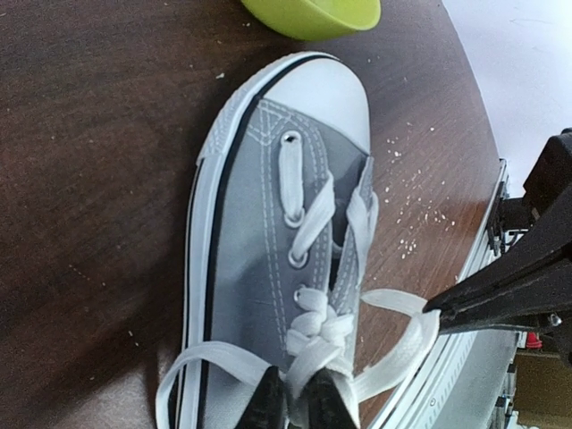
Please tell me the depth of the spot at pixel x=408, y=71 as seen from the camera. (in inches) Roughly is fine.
12
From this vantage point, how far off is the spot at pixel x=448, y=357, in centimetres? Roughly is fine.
31
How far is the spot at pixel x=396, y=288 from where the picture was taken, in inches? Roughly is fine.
10
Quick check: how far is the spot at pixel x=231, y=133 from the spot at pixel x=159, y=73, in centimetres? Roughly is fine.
5
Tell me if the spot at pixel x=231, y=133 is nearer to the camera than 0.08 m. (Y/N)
N
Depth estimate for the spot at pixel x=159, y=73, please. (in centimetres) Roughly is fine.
13
